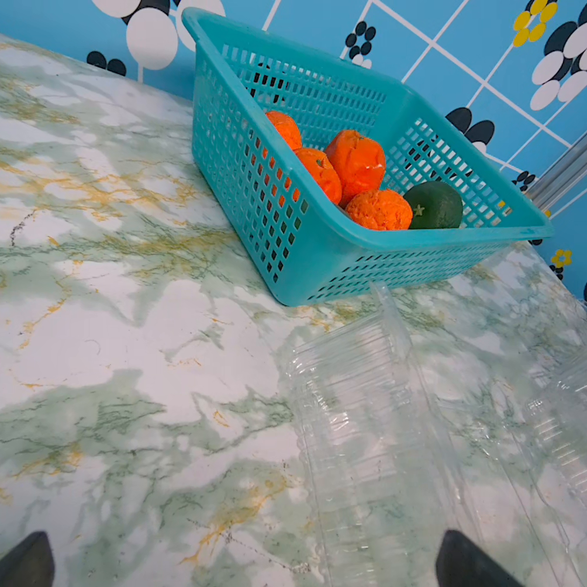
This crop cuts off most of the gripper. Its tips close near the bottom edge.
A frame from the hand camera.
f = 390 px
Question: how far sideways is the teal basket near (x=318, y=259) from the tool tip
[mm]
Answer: right 55 millimetres

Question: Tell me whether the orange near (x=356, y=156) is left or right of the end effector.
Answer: right

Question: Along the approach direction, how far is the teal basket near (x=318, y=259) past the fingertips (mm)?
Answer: 198 millimetres

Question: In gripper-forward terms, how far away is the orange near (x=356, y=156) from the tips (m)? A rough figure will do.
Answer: 0.39 metres

